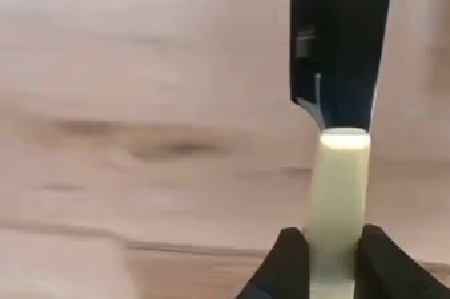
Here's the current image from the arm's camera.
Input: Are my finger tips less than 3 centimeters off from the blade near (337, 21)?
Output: no
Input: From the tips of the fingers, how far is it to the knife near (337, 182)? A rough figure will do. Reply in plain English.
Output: The straight-line distance between the gripper tips and the knife near (337, 182) is 2 centimeters.
